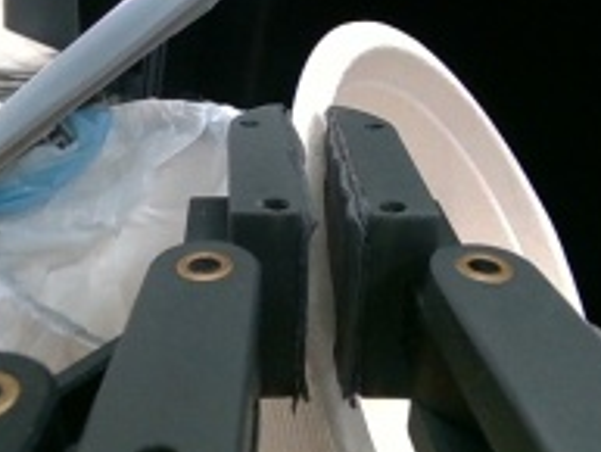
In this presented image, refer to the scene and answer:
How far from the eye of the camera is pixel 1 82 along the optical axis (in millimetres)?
2089

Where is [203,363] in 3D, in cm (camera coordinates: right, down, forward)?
(-0.9, 1.2, 6.2)

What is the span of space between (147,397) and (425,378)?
0.039m

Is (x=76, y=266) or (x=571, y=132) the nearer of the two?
(x=76, y=266)

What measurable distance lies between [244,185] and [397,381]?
3.3cm

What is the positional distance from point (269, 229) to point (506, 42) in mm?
1206

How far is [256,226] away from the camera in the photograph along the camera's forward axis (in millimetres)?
85

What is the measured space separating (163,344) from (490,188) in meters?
0.177

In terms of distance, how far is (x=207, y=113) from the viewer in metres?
0.353

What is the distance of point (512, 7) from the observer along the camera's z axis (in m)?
1.159

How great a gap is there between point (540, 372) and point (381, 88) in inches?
5.84

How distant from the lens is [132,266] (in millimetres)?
306

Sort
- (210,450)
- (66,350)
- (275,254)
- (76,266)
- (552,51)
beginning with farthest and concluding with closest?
(552,51), (76,266), (66,350), (275,254), (210,450)

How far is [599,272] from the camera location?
1.276 m

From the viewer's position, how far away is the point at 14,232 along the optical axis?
0.246 meters

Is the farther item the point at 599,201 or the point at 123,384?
the point at 599,201

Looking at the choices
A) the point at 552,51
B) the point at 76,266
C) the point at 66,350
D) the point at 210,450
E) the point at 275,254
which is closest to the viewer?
the point at 210,450

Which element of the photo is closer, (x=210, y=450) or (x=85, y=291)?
(x=210, y=450)

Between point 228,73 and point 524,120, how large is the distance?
0.737 m

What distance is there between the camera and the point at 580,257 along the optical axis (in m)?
1.282

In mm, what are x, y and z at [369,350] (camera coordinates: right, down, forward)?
(9, 16, 91)

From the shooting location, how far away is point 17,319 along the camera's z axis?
8.44 inches

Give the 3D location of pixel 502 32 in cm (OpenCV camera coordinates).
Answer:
(35.4, -34.0, 118.6)
